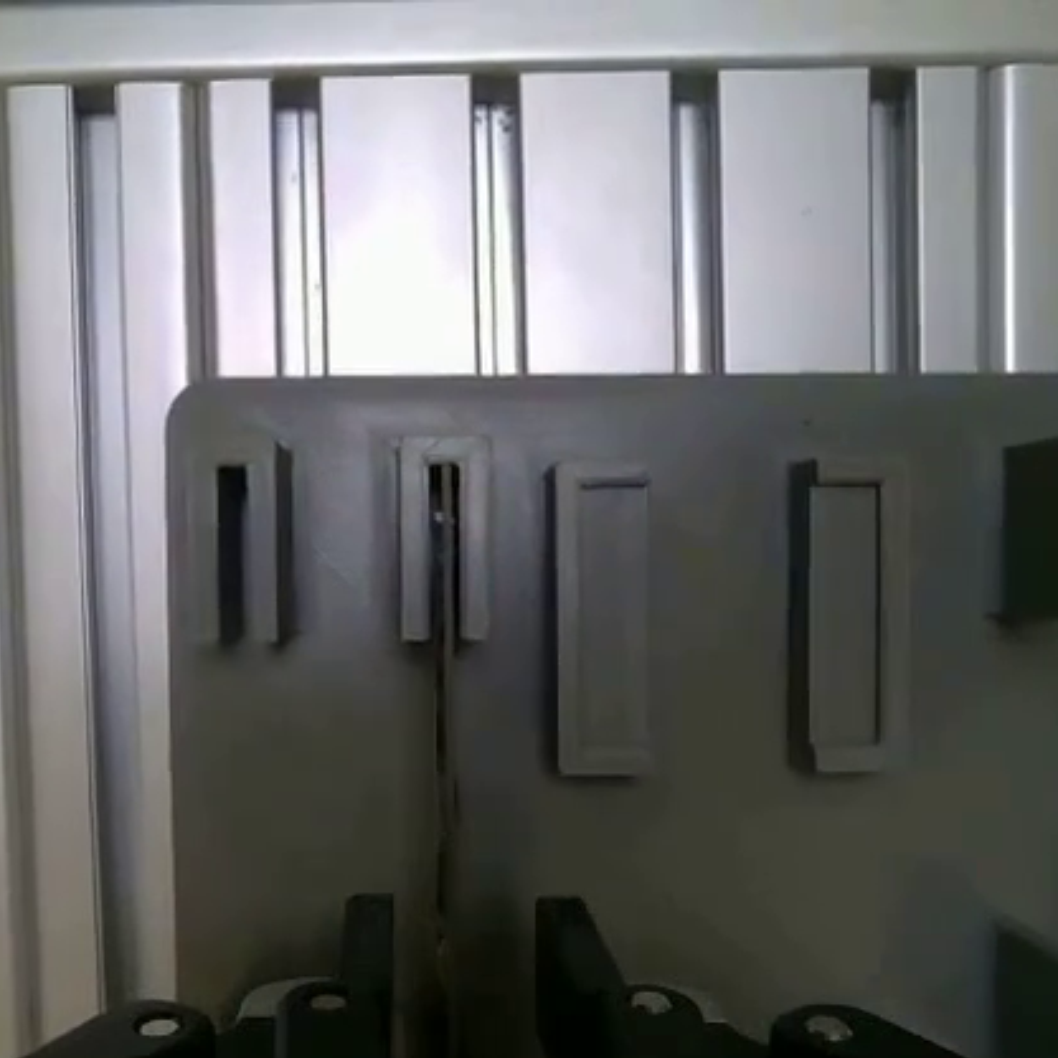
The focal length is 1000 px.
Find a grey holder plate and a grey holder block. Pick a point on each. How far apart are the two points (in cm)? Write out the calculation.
Grey holder plate: pixel (762, 724), depth ~ 19.2 cm
Grey holder block: pixel (600, 496), depth ~ 18.5 cm
Difference across the image ~ 5.4 cm
Depth difference = 19.2 - 18.5 = 0.7 cm
Total distance = sqrt(difference across the image**2 + depth difference**2) = sqrt(5.4**2 + 0.7**2) = 5.4 cm
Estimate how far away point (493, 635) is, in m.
0.19
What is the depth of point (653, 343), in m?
0.20
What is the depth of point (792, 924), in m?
0.19
